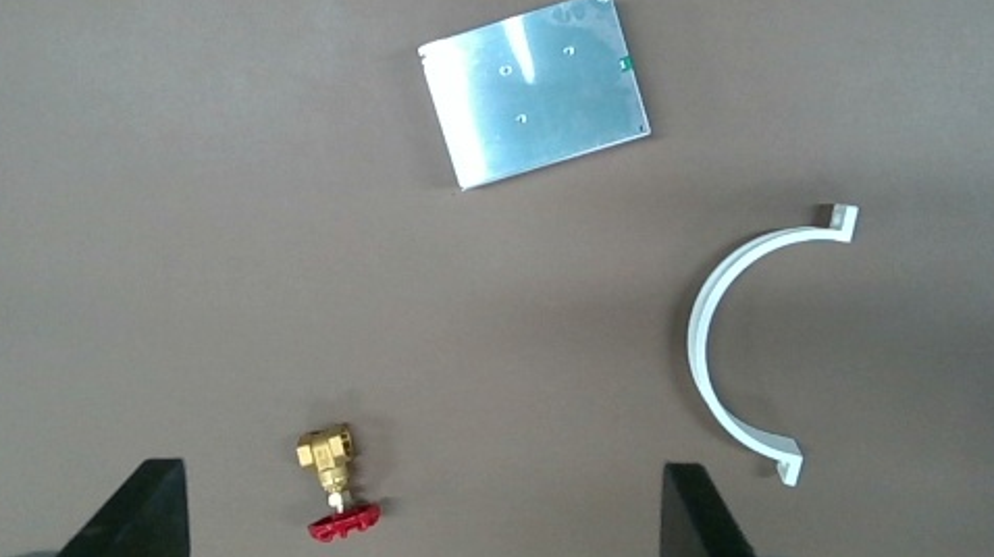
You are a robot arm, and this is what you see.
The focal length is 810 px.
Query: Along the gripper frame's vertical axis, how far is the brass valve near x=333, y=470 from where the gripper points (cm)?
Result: 16.5 cm down.
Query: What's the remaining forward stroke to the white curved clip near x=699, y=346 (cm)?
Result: About 38.4 cm.
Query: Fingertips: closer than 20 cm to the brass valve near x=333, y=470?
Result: No.
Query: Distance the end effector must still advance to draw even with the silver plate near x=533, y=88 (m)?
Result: About 0.372 m.
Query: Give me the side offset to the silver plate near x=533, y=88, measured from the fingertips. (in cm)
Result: 4.8 cm right.
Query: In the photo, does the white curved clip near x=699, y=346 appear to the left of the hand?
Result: No.
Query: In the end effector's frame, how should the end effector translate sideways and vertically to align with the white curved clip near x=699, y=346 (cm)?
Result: 16.4 cm right / 7.0 cm down.
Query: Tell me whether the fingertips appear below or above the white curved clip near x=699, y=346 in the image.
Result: Below.
